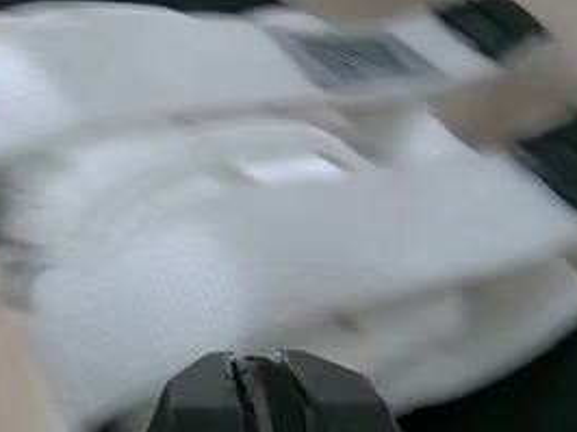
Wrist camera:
From the camera, the surface at 521,29 is more distant than the surface at 157,333 by 86 millimeters.
The 3D distance between the surface at 204,98 and the surface at 109,348 comes to 49 millimeters.
The distance from the camera to the surface at 109,348 is 96 millimeters.
Between the surface at 204,98 and the surface at 419,70, the one more in the foreground is the surface at 204,98.
The 3D distance between the surface at 521,29 and the surface at 181,200 comes to 98 millimeters.
